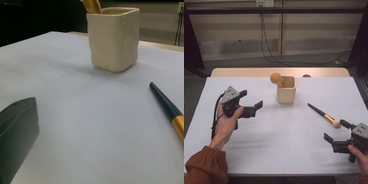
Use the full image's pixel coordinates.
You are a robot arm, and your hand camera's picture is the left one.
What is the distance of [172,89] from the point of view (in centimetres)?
26.5

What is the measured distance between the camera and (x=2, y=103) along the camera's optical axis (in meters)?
0.281

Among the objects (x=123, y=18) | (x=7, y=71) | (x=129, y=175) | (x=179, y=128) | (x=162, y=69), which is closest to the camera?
(x=129, y=175)

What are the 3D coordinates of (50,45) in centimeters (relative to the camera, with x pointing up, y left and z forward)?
(14.7, 13.1, 53.6)

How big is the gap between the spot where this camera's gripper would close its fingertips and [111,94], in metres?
0.159

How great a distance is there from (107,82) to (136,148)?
14.9 centimetres

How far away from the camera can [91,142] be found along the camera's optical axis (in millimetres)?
194

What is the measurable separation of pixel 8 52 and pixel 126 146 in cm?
47.2

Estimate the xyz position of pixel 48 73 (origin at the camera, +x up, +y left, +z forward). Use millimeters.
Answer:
(40, 91, 362)

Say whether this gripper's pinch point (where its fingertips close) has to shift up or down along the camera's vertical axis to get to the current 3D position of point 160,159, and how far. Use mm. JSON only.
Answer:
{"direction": "down", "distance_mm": 62}

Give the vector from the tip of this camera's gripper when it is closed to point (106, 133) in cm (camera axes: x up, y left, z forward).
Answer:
(-4.4, -0.2, 9.1)

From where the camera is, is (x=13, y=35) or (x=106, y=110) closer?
(x=106, y=110)

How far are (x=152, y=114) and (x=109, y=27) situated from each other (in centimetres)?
16.0

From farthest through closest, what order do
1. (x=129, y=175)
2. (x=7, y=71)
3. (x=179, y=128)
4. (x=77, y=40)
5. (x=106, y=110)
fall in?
(x=77, y=40)
(x=7, y=71)
(x=106, y=110)
(x=179, y=128)
(x=129, y=175)

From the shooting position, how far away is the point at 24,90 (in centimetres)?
31.0

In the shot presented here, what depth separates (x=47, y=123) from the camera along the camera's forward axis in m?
0.229

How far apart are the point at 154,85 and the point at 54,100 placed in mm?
163

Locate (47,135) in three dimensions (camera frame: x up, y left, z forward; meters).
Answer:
(-0.054, 0.055, 0.211)

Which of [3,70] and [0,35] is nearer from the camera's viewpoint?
[3,70]

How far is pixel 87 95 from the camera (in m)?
0.276

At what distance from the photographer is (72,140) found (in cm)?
19.9

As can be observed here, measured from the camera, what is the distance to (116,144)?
0.187 meters

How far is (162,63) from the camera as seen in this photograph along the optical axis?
347 mm

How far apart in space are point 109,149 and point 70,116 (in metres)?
0.078

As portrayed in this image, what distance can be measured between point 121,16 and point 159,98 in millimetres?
146

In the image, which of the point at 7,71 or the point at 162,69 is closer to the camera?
the point at 162,69

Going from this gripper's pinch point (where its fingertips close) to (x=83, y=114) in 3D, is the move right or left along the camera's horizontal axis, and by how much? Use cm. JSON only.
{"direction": "left", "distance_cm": 2.7}
